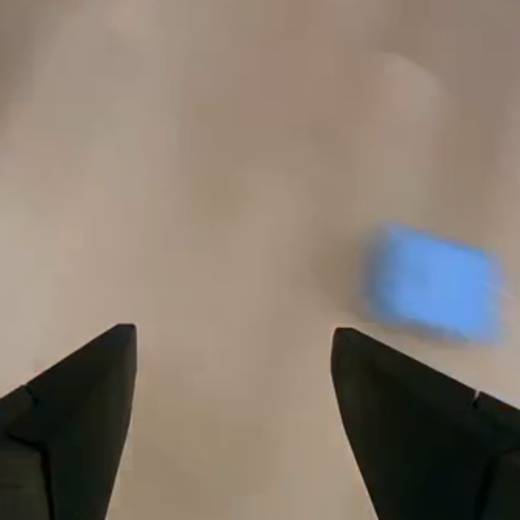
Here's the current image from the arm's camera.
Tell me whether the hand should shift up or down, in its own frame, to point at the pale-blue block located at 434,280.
down
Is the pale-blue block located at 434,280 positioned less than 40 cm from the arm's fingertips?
yep
